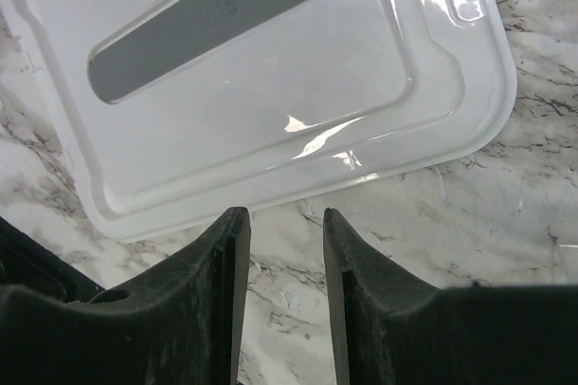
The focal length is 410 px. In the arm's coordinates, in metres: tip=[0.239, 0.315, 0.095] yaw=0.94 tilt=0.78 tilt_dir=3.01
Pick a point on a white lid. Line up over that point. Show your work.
White lid: pixel (354, 93)
Where the gripper would land: (355, 171)
Offset right in the image ≈ 0.001 m
Offset up in the image ≈ 0.041 m
Image right, in the arm's axes = (cos(yaw), sin(yaw)) = (cos(0.94), sin(0.94)) = (0.590, 0.808)
Image up, in the arm's axes = (-sin(yaw), cos(yaw)) = (-0.808, 0.590)
Move = offset right * image right + offset up * image up = 0.001 * (0.590, 0.808) + 0.041 * (-0.808, 0.590) = (-0.033, 0.025) m
Goal = tip + move = (0.239, 0.315) + (-0.033, 0.025) = (0.206, 0.340) m
Length of the move = sqrt((-0.033)^2 + 0.025^2) = 0.041 m
Lined up before moving (within 0.02 m)? 0.041 >= 0.02, so no
